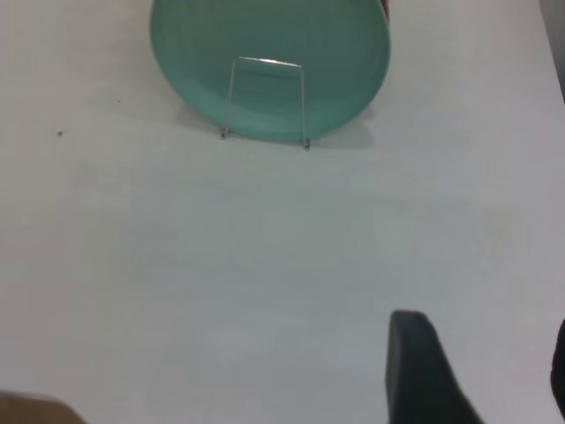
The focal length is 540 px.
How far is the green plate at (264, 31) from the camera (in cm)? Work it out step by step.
Actual span ≈ 20.8 cm
Opposite edges: (163, 75), (386, 75)
Span in pixels = 386 − 163 = 223 px
Distance from the camera = focal length × actual span / span in pixels = 540 × 20.8 / 223 = 50.4 cm
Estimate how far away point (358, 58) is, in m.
0.503
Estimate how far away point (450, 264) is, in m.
0.478
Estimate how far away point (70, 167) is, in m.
0.506
